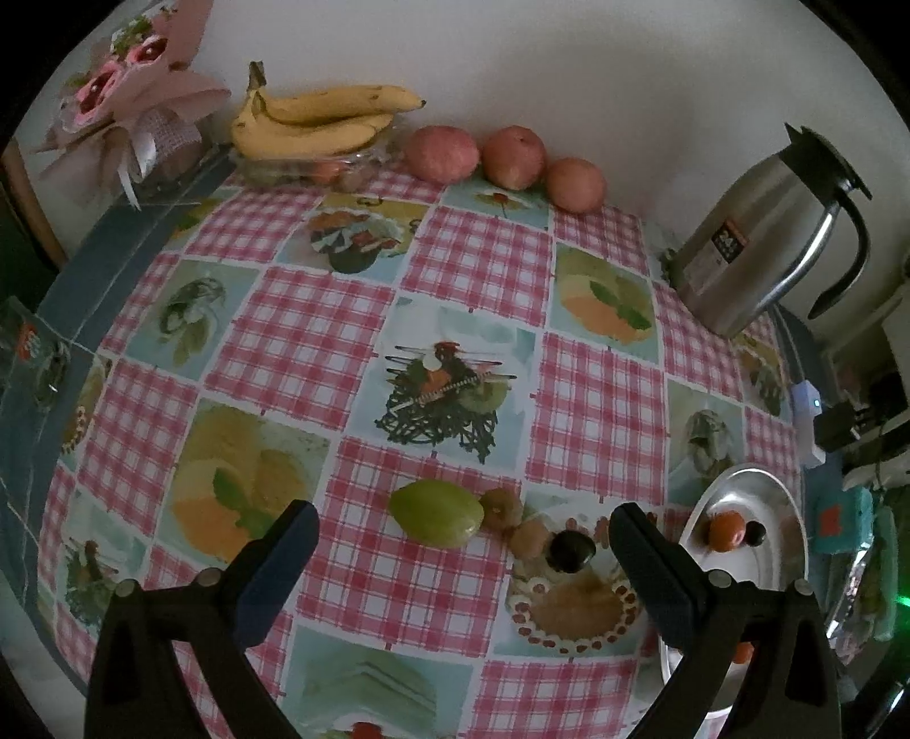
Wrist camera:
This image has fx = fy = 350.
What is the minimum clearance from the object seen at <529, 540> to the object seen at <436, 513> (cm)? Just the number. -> 2.5
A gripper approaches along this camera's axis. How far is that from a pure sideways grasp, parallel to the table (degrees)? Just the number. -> 62
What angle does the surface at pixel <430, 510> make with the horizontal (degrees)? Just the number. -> 11
